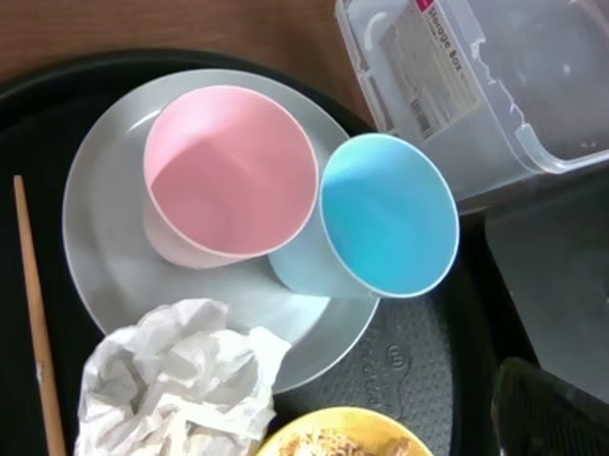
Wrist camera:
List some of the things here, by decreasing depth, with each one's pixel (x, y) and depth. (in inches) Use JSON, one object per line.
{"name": "gray plate", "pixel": [114, 269], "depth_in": 10.5}
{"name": "light blue cup", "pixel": [384, 223], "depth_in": 10.5}
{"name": "pink cup", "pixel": [256, 114], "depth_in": 9.3}

